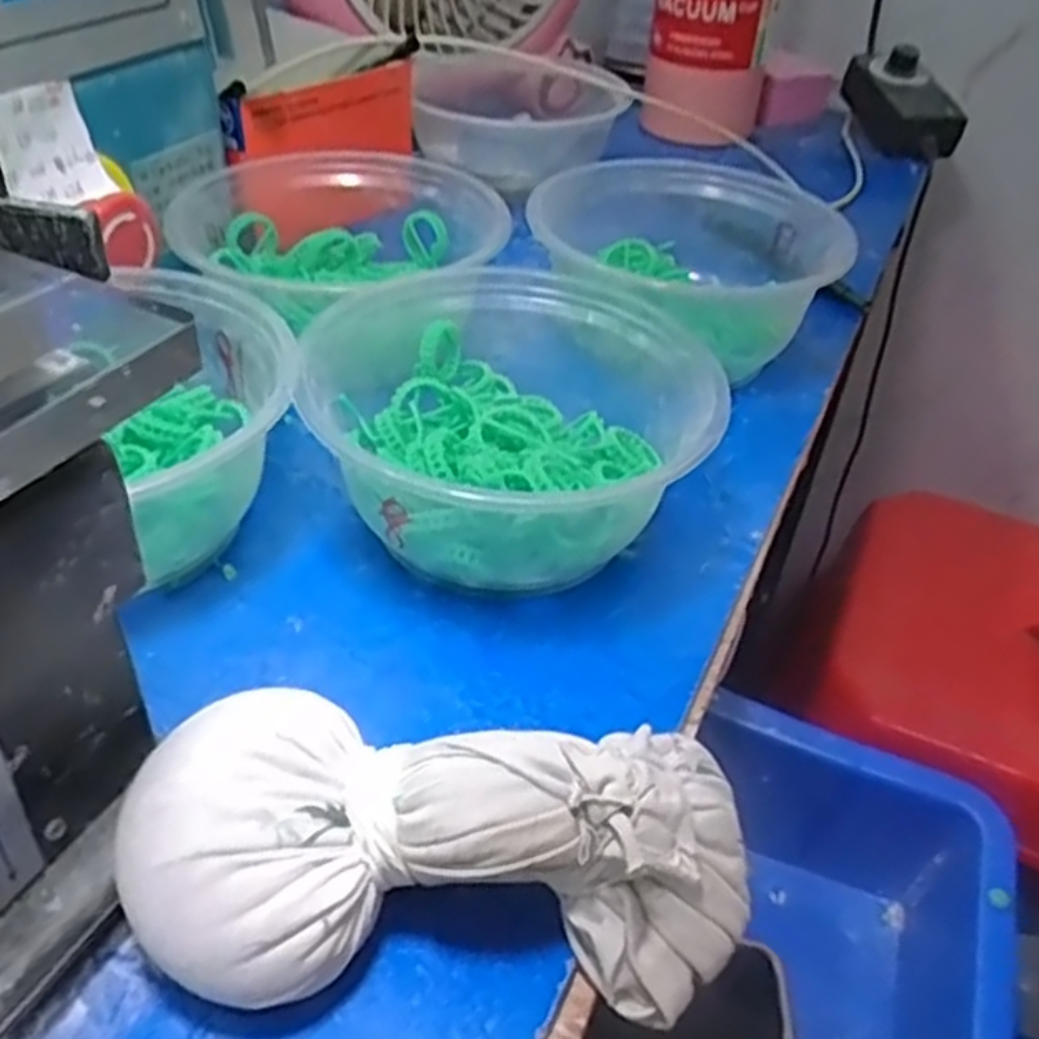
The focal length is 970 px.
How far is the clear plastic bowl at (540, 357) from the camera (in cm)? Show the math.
Edges: (295, 407), (730, 407)
Real size ≈ 14.9 cm
Size in the image = 730 − 295 = 435 px
Depth = focal length × real size ÷ size in the image = 970 × 14.9 ÷ 435 = 33.2 cm
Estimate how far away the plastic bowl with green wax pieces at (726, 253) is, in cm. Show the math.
Edges: (545, 179), (791, 340)
Real size ≈ 13.2 cm
Size in the image = √((791 − 545)² + (340 − 179)²) = 294 px
Depth = focal length × real size ÷ size in the image = 970 × 13.2 ÷ 294 = 43.6 cm
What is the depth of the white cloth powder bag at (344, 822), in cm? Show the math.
Edges: (114, 842), (746, 870)
Real size ≈ 14.1 cm
Size in the image = √((746 − 114)² + (870 − 842)²) = 633 px
Depth = focal length × real size ÷ size in the image = 970 × 14.1 ÷ 633 = 21.6 cm
